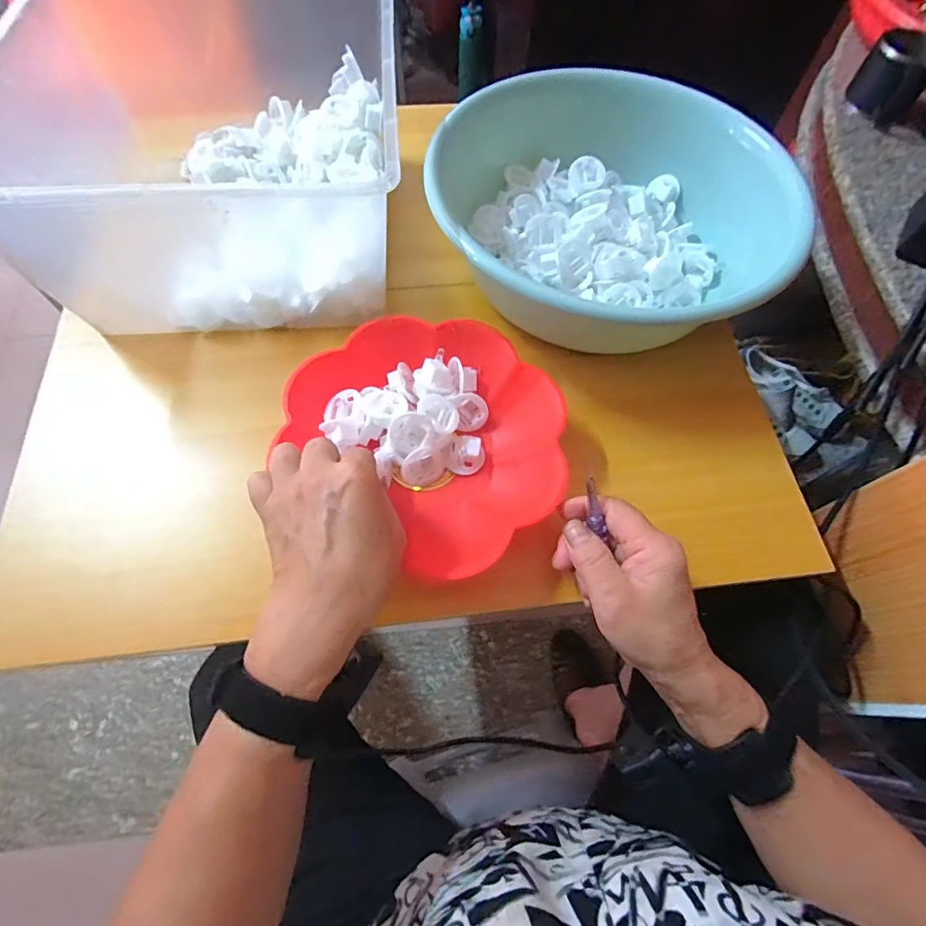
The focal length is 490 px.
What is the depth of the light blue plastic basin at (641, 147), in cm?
42.4
